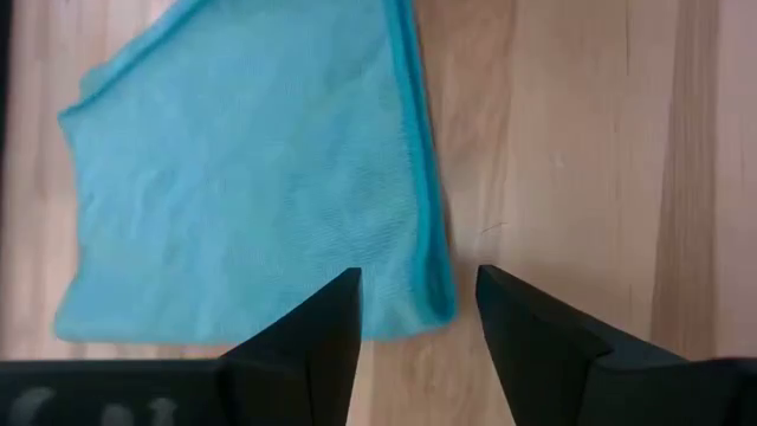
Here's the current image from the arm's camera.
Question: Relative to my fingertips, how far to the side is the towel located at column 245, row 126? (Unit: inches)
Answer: With respect to the gripper tips, the lateral displacement of the towel located at column 245, row 126 is 3.2 in left.

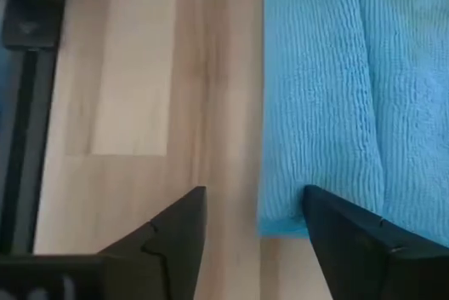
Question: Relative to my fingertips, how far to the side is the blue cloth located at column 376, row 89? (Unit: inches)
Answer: With respect to the gripper tips, the lateral displacement of the blue cloth located at column 376, row 89 is 2.3 in right.

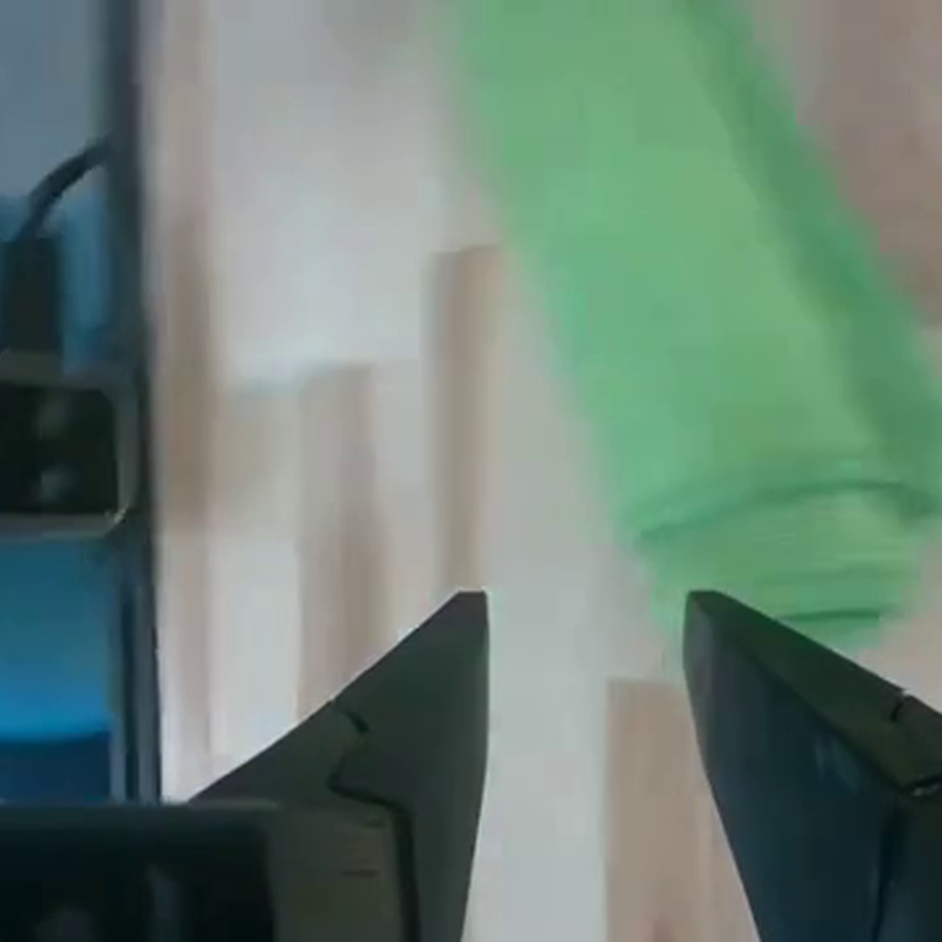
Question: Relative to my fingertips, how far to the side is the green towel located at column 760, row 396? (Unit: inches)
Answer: With respect to the gripper tips, the lateral displacement of the green towel located at column 760, row 396 is 1.6 in right.

